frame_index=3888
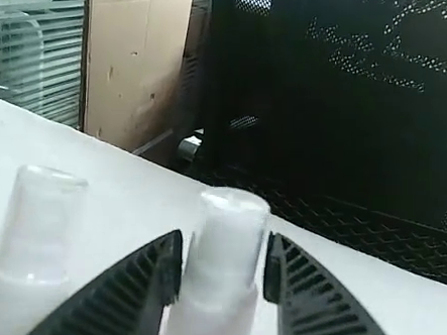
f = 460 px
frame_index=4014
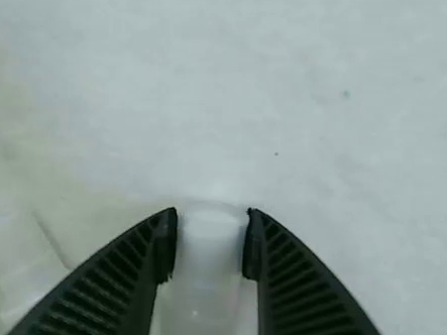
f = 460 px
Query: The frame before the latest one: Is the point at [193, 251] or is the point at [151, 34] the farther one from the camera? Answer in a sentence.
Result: The point at [151, 34] is further.
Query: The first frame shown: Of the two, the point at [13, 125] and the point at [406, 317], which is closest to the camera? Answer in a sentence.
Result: It looks like the point at [406, 317] is nearer.
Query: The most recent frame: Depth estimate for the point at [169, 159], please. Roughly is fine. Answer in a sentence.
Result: The depth is 12 cm.
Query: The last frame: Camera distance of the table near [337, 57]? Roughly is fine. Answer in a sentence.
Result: I'd say 11 cm.
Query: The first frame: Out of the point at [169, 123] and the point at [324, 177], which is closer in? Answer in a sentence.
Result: The point at [324, 177] is closer.
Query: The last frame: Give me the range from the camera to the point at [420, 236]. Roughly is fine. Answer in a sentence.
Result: The camera is 12 cm from the point at [420, 236].
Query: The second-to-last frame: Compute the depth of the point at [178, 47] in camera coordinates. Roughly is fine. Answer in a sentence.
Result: It's roughly 137 cm from the lens.
